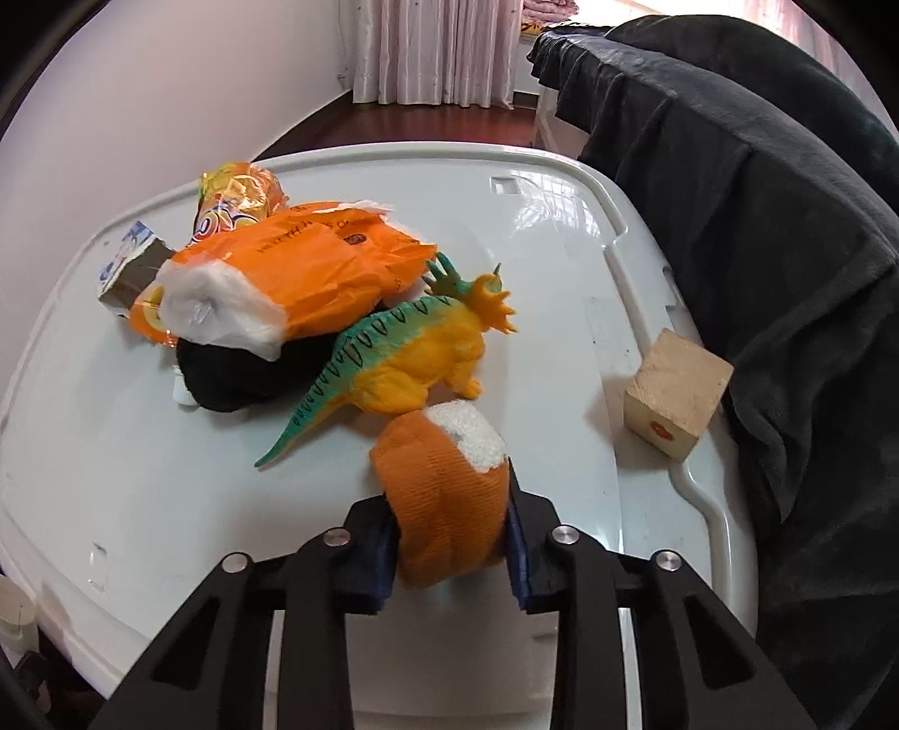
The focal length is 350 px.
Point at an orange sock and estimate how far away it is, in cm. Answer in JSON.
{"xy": [448, 505], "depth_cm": 8.7}
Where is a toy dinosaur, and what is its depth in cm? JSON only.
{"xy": [385, 363], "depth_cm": 10.7}
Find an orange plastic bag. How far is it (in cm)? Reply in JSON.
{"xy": [304, 272], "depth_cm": 9.6}
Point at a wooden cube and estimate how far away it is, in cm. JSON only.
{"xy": [675, 391], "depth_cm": 10.9}
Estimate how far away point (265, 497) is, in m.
0.122
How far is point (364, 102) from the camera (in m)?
1.321
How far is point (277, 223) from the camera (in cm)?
10.5
